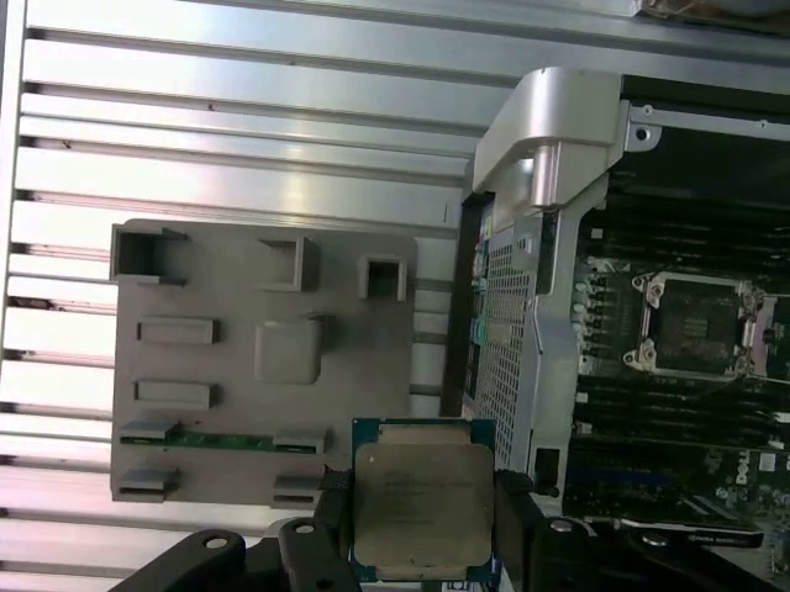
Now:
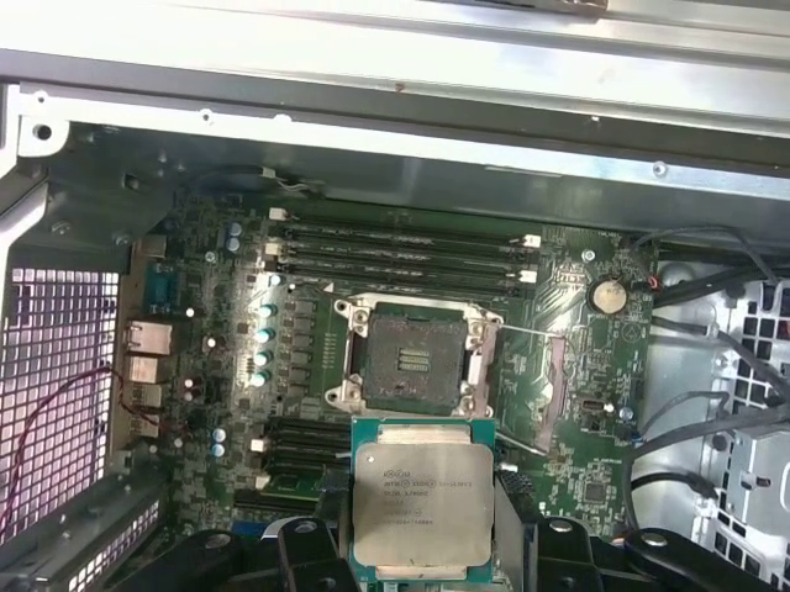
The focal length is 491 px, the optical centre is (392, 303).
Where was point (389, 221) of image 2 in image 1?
[675, 213]
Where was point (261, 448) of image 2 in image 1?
[584, 400]
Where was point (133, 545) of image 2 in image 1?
hidden
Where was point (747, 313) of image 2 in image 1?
out of view
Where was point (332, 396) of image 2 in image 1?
[629, 358]
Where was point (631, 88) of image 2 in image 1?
out of view
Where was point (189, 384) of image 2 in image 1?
hidden
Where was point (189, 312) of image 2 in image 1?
hidden
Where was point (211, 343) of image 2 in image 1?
hidden
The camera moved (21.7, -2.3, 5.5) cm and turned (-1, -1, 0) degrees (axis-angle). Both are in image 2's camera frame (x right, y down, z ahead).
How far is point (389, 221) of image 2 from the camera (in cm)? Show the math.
In image 1: (675, 213)
Lens distortion: small
Corrected for the turn = (675, 213) rotated by (1, 1, 0) degrees = (688, 203)
Disparity in x = 688 - 389 = 299 px
Pixels from centre = 688 - 392 = 296 px
Depth = (focal length * move right - pixels from centre * move ahead) / disparity = (491 * 21.7 - 296 * 5.5) / 299 = (10654.7 - 1628) / 299 = 9026.7 / 299 = 30.2 cm
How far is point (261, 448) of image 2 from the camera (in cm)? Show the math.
In image 1: (584, 400)
Lens distortion: small
Corrected for the turn = (584, 400) rotated by (1, 1, 0) degrees = (593, 392)
Disparity in x = 593 - 261 = 332 px
Pixels from centre = 593 - 392 = 201 px
Depth = (focal length * move right - pixels from centre * move ahead) / disparity = (491 * 21.7 - 201 * 5.5) / 332 = (10654.7 - 1105.5) / 332 = 9549.2 / 332 = 28.8 cm
